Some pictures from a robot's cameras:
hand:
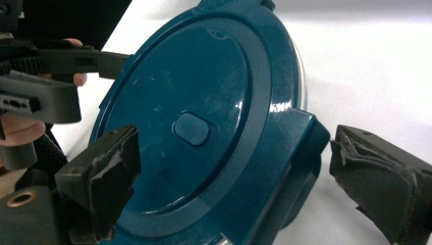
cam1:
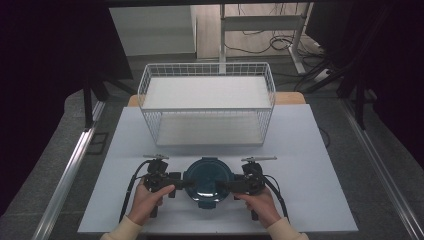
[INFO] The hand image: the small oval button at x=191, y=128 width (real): 0.011 meters
